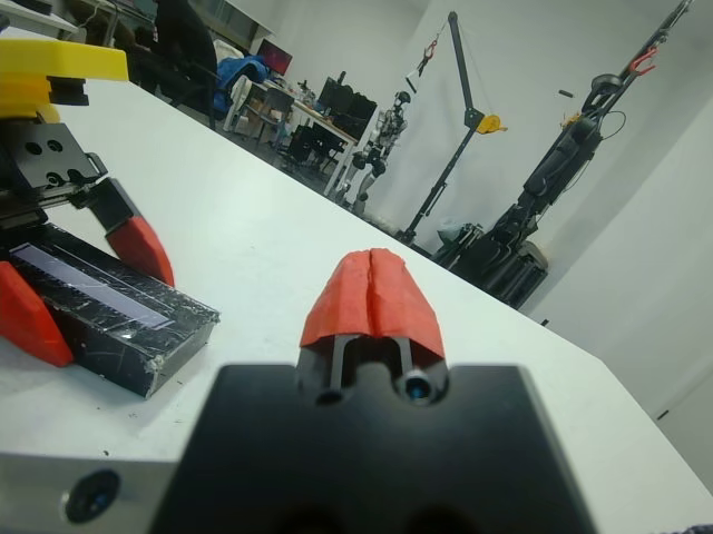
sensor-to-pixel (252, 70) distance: 2.78 metres
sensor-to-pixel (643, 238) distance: 2.26 metres
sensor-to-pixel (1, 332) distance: 0.14 metres
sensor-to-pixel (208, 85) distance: 2.38 metres
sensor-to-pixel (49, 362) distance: 0.15 metres
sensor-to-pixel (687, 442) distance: 1.84 metres
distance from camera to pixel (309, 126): 3.68 metres
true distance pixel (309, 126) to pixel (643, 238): 3.25 metres
